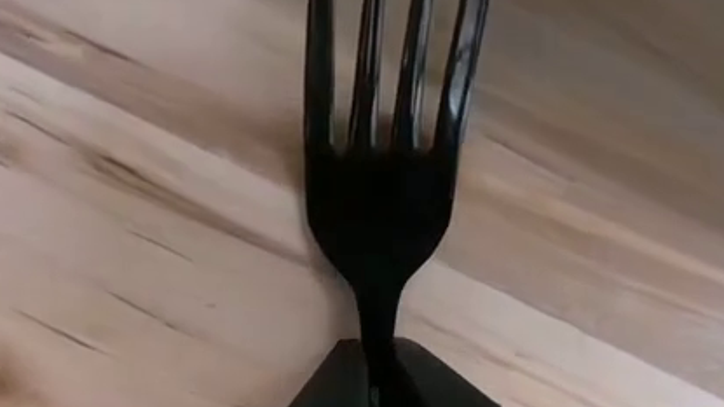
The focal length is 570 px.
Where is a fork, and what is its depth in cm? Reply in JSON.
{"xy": [381, 180], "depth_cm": 8.7}
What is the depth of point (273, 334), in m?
0.091
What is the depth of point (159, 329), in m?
0.090
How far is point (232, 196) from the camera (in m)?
0.084
